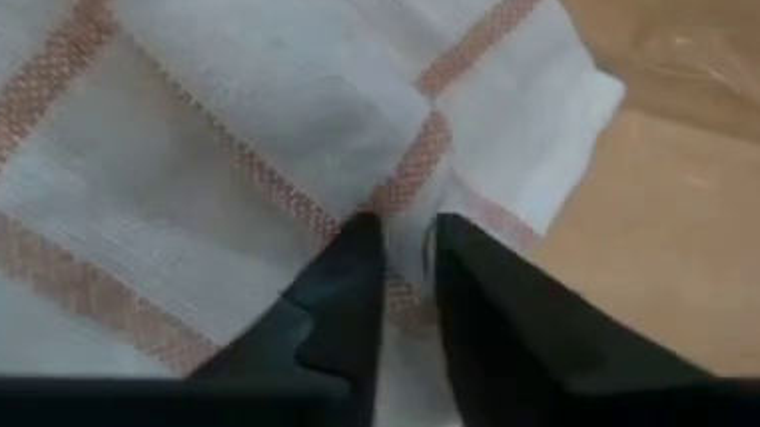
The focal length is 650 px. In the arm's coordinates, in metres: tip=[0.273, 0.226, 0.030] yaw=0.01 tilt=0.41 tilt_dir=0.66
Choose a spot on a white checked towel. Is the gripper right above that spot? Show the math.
White checked towel: at (146, 20)
Spot straight below the gripper: (337, 188)
Offset right in the image ≈ -0.042 m
Offset up in the image ≈ 0.037 m
Image right, in the arm's axes = (cos(yaw), sin(yaw)) = (cos(0.01), sin(0.01)) = (1.000, 0.010)
Image up, in the arm's axes = (-sin(yaw), cos(yaw)) = (-0.010, 1.000)
Move = offset right × image right + offset up × image up = -0.042 × (1.000, 0.010) + 0.037 × (-0.010, 1.000) = (-0.042, 0.037) m
Target = tip + move = (0.273, 0.226) + (-0.042, 0.037) = (0.231, 0.263) m
Distance to move = √((-0.042)² + 0.037²) = 0.056 m
Lined up (within 0.02 m)? 0.056 ≥ 0.02, so no
